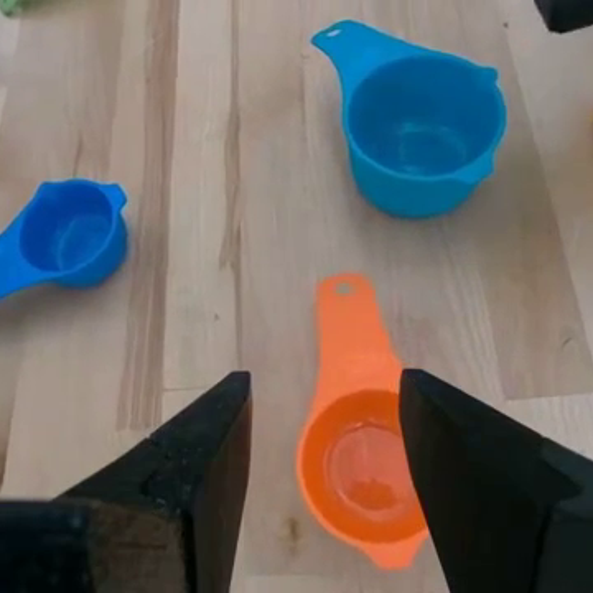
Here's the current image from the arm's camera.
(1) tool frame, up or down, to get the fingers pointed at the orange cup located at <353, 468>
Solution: down
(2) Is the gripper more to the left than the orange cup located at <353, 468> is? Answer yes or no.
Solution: yes
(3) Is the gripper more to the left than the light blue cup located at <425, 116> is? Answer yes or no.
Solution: yes
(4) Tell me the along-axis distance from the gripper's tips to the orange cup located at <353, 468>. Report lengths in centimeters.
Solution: 12.4 centimeters
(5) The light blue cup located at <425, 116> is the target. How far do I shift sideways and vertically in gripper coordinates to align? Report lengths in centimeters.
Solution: right 8.2 centimeters; up 4.7 centimeters
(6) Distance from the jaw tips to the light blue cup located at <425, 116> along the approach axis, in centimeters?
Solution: 24.4 centimeters
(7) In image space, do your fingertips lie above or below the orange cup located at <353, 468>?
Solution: above
